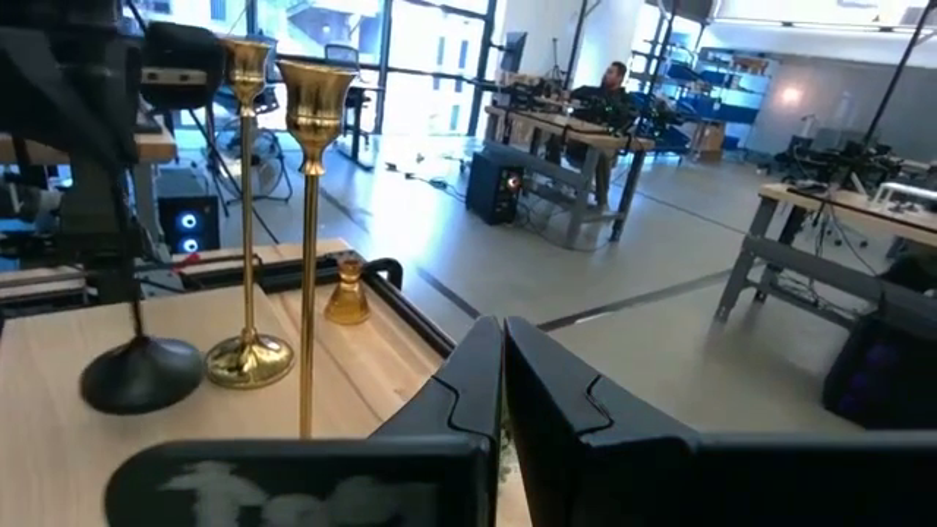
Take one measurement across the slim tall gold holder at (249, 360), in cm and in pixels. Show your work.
Actual span ≈ 24.2 cm
Edges: (250, 41), (250, 388)
Span in the image = 388 - 41 = 347 px
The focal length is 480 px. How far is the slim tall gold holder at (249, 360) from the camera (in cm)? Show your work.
Distance = focal length × actual span / span in the image = 480 × 24.2 / 347 = 33.5 cm
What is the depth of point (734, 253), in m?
3.987
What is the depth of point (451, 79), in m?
5.094
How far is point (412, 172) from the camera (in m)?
4.844
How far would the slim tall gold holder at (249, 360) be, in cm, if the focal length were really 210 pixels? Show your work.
Distance = focal length × actual span / span in the image = 210 × 24.2 / 347 = 14.6 cm
